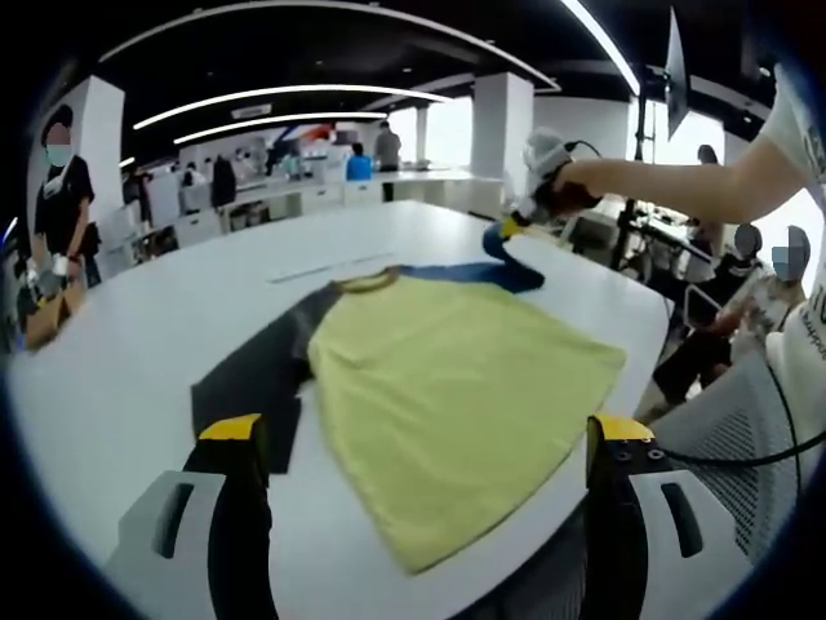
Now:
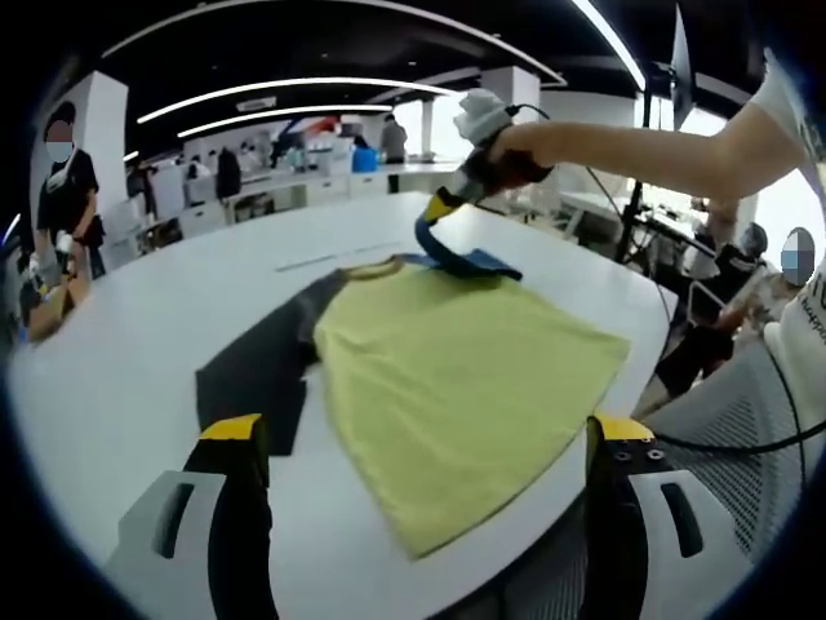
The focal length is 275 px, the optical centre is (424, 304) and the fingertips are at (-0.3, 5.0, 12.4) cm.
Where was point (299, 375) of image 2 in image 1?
[294, 392]
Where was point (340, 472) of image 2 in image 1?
[335, 489]
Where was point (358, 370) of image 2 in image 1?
[352, 386]
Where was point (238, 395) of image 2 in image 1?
[233, 411]
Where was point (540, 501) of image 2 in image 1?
[536, 516]
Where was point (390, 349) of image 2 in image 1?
[385, 365]
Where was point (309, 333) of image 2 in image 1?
[303, 349]
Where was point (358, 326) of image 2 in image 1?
[352, 341]
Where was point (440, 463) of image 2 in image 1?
[436, 480]
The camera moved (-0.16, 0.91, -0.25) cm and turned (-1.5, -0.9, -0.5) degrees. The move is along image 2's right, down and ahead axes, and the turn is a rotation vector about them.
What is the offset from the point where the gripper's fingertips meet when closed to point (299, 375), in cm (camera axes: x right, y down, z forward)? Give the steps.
In image 1: (294, 392)
Lens distortion: too large to triangulate
Depth ≈ 26.6 cm
Right of the camera ≈ -13.4 cm
Down from the camera ≈ 7.6 cm
From the fingertips = (right, down, depth) − fingertips = (-13.4, 7.6, 26.6) − (-0.3, 5.0, 12.4) = (-13.1, 2.6, 14.2) cm
Between the fingers? no
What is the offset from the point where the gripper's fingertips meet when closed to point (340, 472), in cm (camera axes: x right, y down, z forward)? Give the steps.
In image 1: (335, 489)
Lens distortion: too large to triangulate
Depth ≈ 18.0 cm
Right of the camera ≈ -6.7 cm
Down from the camera ≈ 13.3 cm
From the fingertips = (right, down, depth) − fingertips = (-6.7, 13.3, 18.0) − (-0.3, 5.0, 12.4) = (-6.4, 8.3, 5.6) cm
Between the fingers? no
